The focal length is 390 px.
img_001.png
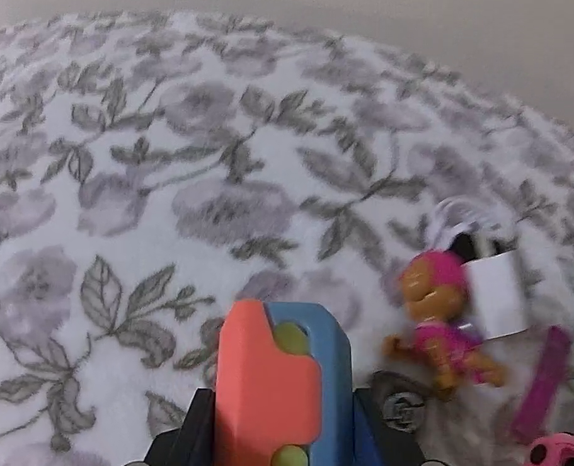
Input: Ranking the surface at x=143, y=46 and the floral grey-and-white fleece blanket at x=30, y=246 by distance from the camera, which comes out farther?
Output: the surface at x=143, y=46
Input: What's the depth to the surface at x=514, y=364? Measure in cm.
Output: 19.6 cm
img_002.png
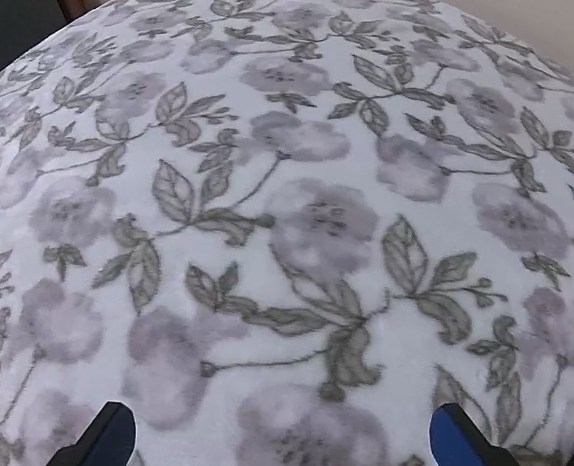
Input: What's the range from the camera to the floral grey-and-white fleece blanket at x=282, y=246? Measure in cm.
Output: 21.8 cm
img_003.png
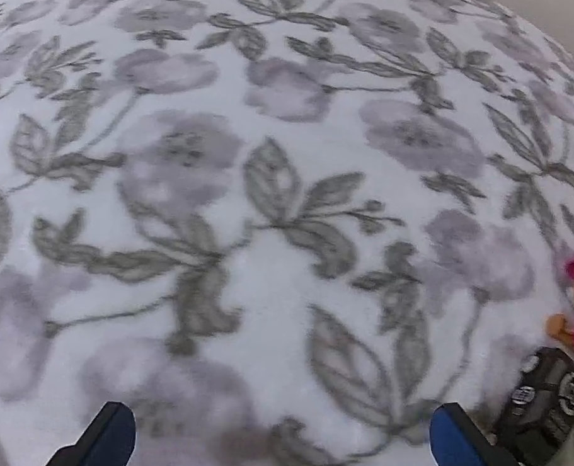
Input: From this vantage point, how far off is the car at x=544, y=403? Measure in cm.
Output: 12.4 cm
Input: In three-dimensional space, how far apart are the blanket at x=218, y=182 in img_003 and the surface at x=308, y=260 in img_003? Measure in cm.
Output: 5.7 cm
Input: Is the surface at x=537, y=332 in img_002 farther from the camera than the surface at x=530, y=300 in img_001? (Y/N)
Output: N
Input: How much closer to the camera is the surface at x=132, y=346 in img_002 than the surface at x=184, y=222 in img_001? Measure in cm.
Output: 4.8 cm
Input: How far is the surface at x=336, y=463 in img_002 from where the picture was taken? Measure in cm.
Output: 15.4 cm
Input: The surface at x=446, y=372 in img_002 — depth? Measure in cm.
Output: 17.6 cm
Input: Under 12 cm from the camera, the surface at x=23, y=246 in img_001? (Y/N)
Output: N
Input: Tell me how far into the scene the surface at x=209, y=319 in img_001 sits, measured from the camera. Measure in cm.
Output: 19.9 cm
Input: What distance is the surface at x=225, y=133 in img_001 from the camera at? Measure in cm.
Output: 28.7 cm
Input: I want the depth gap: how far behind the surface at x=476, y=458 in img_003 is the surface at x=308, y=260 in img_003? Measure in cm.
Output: 9.3 cm
